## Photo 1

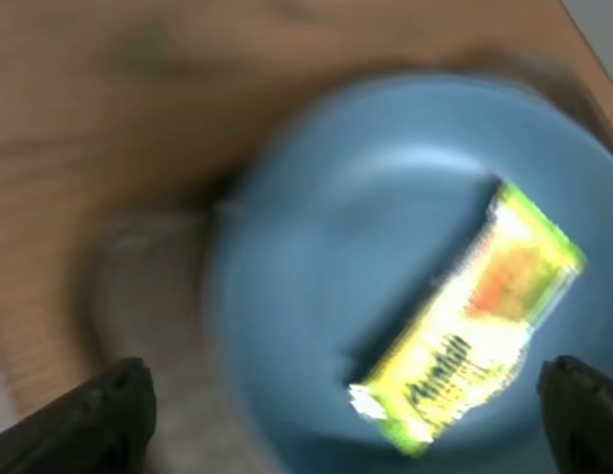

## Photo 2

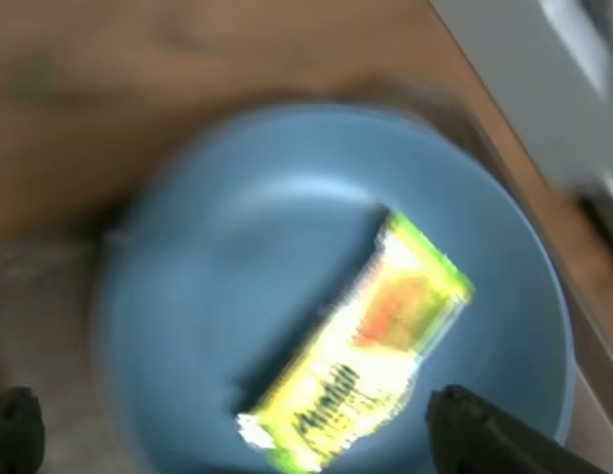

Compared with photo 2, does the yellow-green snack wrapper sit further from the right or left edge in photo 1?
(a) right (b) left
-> (b)
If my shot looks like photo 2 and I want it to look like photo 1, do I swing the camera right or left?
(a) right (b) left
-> (b)
